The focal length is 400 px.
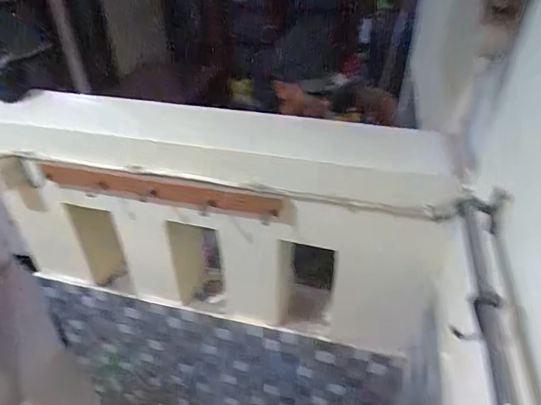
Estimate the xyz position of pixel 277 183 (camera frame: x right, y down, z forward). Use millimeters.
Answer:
(13, -31, 665)

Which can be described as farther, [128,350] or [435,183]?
[128,350]

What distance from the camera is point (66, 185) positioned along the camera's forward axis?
79.3cm

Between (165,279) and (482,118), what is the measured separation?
0.711 m

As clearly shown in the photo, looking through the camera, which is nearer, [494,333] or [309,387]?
[494,333]

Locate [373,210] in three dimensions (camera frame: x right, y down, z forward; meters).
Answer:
(0.170, 0.013, 0.656)

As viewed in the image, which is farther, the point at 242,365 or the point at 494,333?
the point at 242,365

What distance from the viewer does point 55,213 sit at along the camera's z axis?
871 mm

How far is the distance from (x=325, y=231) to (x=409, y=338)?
14.23 inches

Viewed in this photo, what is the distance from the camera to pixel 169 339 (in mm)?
1057

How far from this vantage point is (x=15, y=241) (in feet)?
5.995

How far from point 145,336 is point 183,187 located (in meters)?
0.555

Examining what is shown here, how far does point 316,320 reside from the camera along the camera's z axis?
3.047 feet

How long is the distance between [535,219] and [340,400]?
622mm

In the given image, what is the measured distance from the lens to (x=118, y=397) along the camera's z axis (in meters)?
1.385

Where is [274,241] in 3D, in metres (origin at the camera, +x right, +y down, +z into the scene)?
(0.007, 0.075, 0.766)

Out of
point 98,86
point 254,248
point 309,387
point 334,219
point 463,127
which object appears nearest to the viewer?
point 463,127

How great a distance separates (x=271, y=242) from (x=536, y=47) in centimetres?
50.7

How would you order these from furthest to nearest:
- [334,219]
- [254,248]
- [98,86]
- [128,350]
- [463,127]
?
[128,350], [98,86], [254,248], [334,219], [463,127]

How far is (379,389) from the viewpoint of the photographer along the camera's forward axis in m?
0.934

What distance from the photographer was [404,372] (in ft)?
2.860

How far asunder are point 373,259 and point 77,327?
0.884m

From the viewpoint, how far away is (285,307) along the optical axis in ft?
3.111
